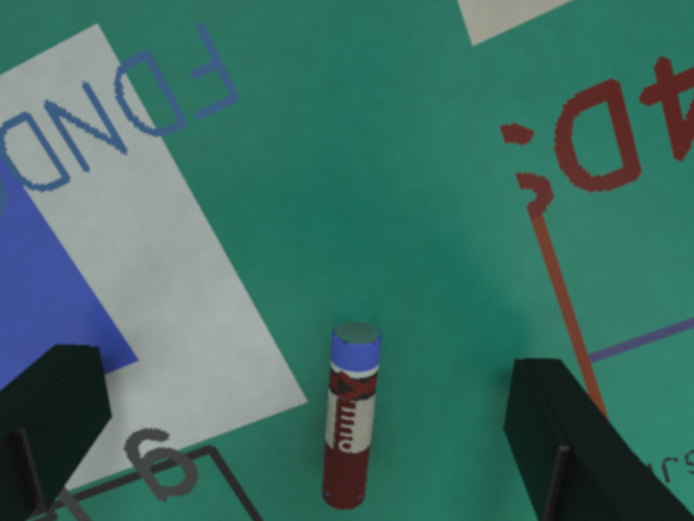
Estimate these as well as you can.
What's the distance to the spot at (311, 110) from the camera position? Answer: 9.8 centimetres.
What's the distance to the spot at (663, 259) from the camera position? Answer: 10.7 centimetres.
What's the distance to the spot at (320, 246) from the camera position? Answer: 10.7 centimetres.
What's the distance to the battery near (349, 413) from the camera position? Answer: 10.9 centimetres.
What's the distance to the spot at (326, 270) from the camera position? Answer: 10.9 centimetres.
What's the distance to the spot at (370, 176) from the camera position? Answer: 10.2 centimetres.
